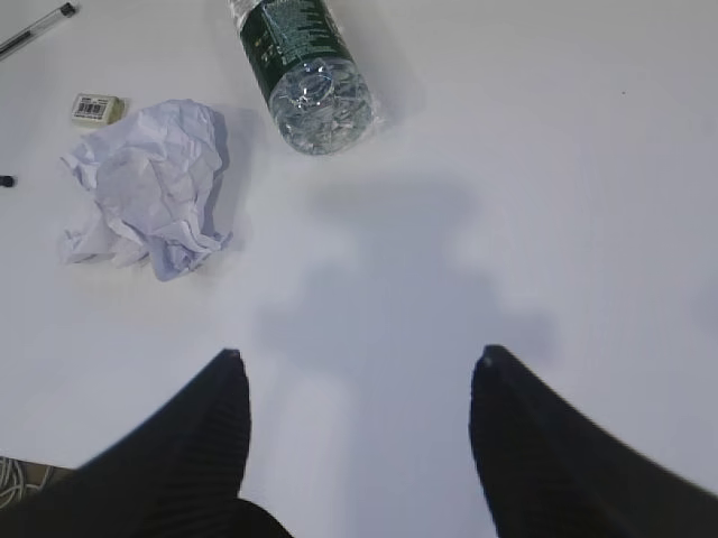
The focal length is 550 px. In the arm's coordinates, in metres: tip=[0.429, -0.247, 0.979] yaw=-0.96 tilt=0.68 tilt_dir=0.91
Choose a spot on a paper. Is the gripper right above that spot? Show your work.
Paper: at (152, 185)
Where the gripper would land: (428, 366)
Gap right in the picture ~ -0.152 m
Gap up in the picture ~ 0.103 m
Picture right, in the arm's axes = (cos(yaw), sin(yaw)) = (cos(-0.96), sin(-0.96)) = (0.574, -0.819)
Picture up, in the arm's axes = (-sin(yaw), cos(yaw)) = (0.819, 0.574)
Move = gap right * picture right + gap up * picture up = -0.152 * (0.574, -0.819) + 0.103 * (0.819, 0.574) = (-0.003, 0.184) m
Goal = tip + move = (0.429, -0.247) + (-0.003, 0.184) = (0.426, -0.063) m
Distance to move = sqrt((-0.003)**2 + 0.184**2) = 0.184 m
Lined up (within 0.02 m)? 0.184 >= 0.02, so no
